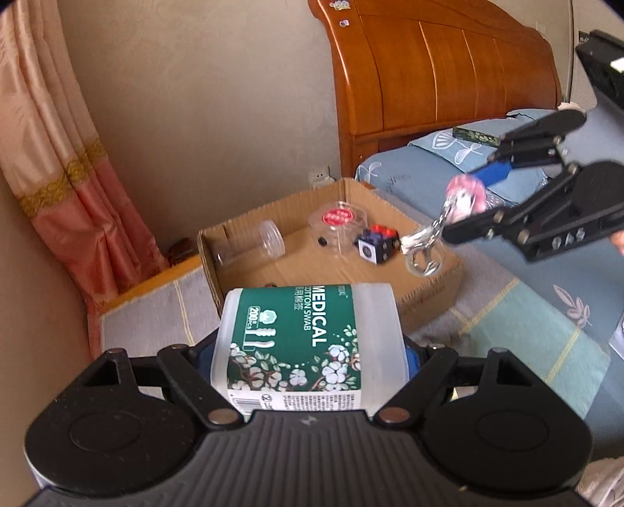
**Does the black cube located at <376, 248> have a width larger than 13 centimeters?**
No

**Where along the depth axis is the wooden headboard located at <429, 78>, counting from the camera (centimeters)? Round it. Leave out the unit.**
80

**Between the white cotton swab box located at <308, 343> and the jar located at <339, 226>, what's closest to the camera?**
white cotton swab box

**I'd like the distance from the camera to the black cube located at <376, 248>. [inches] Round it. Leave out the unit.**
14

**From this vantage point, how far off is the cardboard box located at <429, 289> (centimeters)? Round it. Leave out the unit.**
27

